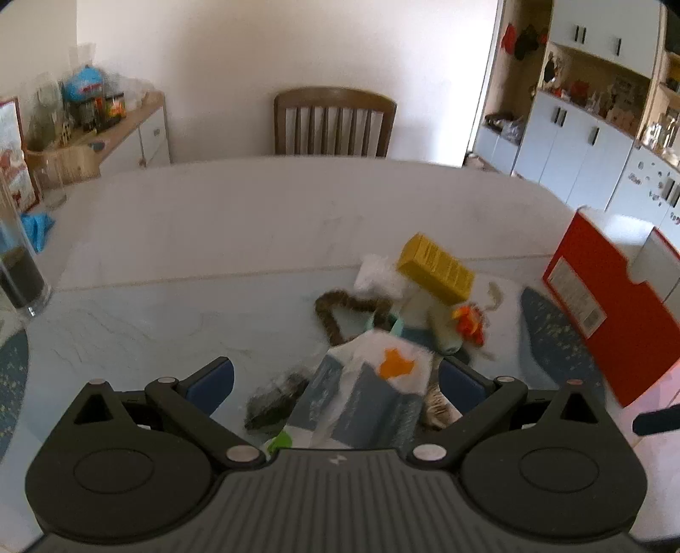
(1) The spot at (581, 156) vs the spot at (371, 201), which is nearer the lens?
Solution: The spot at (371, 201)
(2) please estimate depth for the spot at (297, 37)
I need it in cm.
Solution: 84.7 cm
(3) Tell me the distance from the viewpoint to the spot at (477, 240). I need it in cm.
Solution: 40.1 cm
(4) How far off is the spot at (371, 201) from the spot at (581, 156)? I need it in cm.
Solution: 216.7 cm
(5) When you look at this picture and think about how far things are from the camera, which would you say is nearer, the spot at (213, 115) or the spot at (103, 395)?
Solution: The spot at (103, 395)
